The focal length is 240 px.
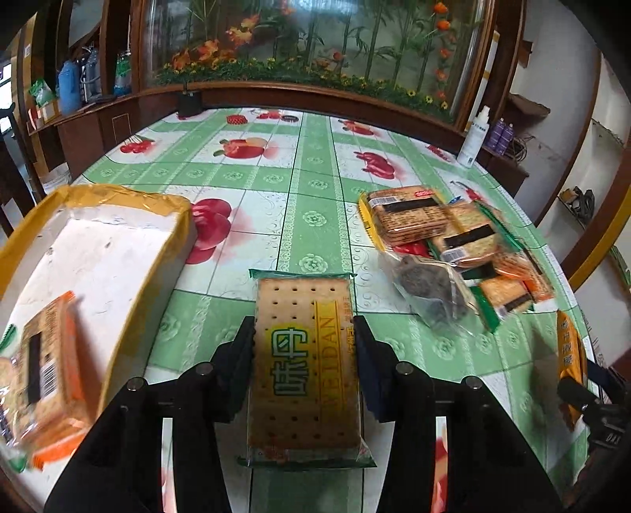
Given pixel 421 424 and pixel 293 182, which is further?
pixel 293 182

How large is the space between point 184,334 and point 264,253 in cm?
8.9

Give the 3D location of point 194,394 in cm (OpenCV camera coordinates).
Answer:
(-3.5, 4.3, 6.3)

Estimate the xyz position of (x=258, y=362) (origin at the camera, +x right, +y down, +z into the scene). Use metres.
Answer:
(-0.020, 0.045, 0.099)

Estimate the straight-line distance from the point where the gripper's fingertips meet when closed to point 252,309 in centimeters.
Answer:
4.3

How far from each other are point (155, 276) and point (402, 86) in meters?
1.400

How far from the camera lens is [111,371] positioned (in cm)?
7.8

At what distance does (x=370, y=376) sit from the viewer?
8.1 cm

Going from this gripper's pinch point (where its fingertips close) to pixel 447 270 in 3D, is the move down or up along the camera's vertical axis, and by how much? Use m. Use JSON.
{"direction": "up", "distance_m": 0.027}

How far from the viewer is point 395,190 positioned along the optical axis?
0.241 metres

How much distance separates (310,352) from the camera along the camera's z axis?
0.336 ft

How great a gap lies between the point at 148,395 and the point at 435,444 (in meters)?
0.088

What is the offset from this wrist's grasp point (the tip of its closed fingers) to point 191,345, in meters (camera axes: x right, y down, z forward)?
(-0.069, 0.019, 0.003)

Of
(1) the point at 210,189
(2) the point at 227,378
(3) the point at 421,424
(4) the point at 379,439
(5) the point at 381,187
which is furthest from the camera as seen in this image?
(5) the point at 381,187

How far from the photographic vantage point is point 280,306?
115 millimetres

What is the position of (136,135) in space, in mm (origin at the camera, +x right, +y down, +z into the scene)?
(-305, -225, 323)

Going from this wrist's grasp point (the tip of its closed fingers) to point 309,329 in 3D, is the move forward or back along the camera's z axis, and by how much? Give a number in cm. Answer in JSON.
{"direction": "back", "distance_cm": 2.2}

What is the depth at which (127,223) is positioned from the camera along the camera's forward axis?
183 millimetres

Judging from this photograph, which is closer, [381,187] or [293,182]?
[293,182]

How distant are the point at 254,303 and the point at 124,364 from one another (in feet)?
0.310

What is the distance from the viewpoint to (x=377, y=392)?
0.072 m

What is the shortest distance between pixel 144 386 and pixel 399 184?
0.353 metres

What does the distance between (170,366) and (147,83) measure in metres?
1.470

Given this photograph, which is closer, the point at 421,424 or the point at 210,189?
the point at 421,424

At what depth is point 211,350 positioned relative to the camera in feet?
0.439

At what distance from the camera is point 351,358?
101mm

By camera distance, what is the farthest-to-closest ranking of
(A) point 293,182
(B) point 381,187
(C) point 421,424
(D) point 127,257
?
(B) point 381,187 → (A) point 293,182 → (D) point 127,257 → (C) point 421,424
